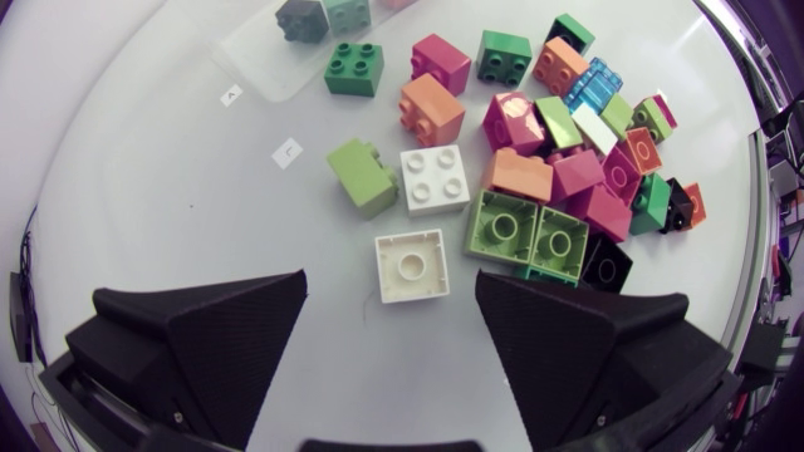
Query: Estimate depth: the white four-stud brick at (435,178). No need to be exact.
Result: It's about 142 mm away.
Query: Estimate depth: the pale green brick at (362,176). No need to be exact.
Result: It's about 132 mm away.
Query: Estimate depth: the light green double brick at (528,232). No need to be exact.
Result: It's about 130 mm away.
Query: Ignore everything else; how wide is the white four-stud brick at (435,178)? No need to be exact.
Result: roughly 32 mm
